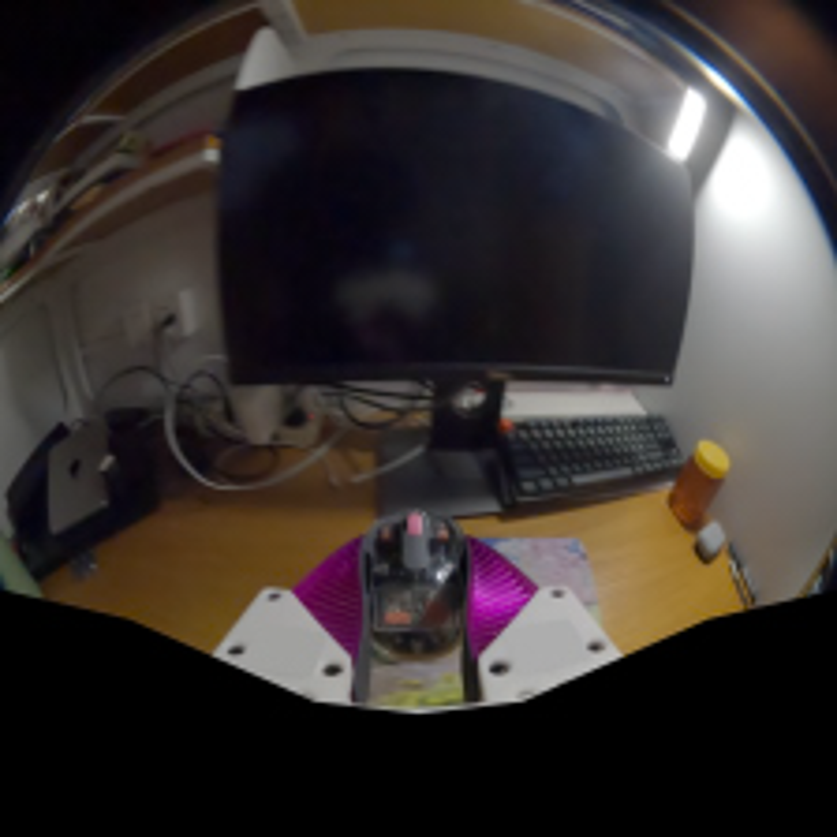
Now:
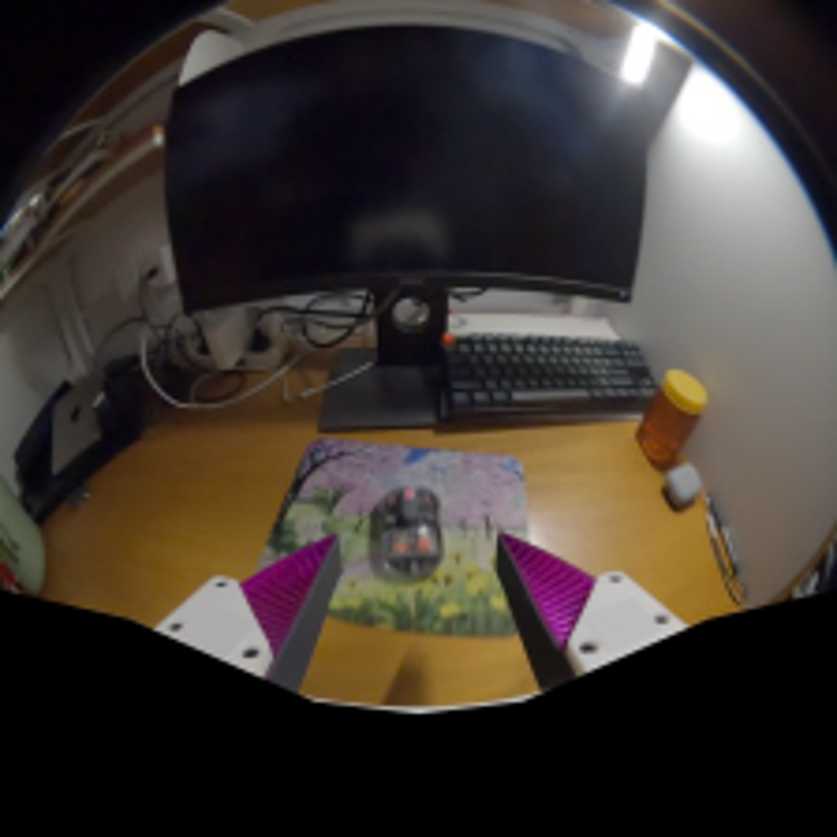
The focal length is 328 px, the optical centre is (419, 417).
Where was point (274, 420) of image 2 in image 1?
[325, 507]
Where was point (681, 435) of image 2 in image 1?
[707, 497]
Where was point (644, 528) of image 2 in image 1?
[684, 583]
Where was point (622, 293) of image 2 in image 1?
[666, 378]
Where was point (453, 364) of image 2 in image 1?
[516, 451]
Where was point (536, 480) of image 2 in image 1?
[596, 556]
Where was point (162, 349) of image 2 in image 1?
[175, 408]
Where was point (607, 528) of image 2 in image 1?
[656, 589]
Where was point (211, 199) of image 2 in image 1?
[277, 250]
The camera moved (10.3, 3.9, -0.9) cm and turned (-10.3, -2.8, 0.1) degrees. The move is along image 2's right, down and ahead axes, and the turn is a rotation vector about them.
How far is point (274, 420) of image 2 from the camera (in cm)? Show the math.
Match in image 1: (325, 507)
Lens distortion: too large to triangulate
Estimated depth ≈ 43.3 cm
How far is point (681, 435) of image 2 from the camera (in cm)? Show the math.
Match in image 1: (707, 497)
Lens distortion: too large to triangulate
Estimated depth ≈ 33.6 cm
